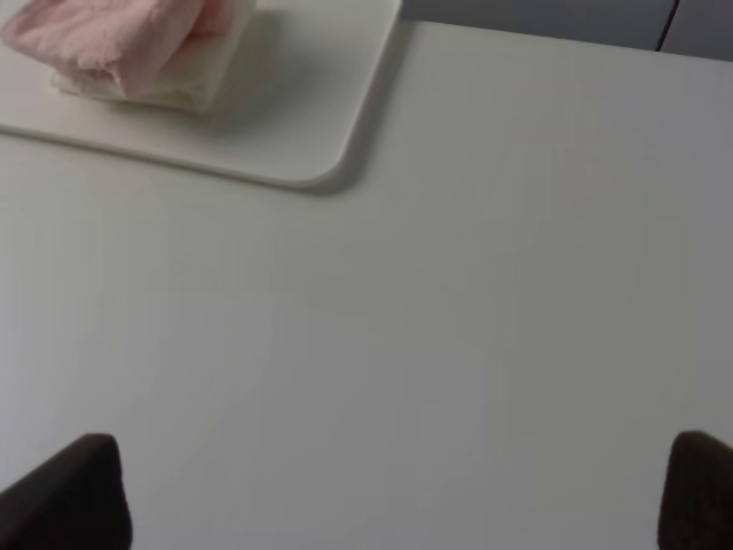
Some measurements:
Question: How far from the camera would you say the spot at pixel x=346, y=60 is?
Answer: Roughly 0.567 meters

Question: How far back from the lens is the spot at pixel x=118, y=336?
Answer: Roughly 0.435 meters

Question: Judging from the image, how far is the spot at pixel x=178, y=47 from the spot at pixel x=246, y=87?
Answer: Roughly 0.058 meters

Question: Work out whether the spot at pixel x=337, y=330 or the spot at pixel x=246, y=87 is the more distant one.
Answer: The spot at pixel x=246, y=87

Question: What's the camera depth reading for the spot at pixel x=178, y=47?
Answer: Roughly 0.519 meters

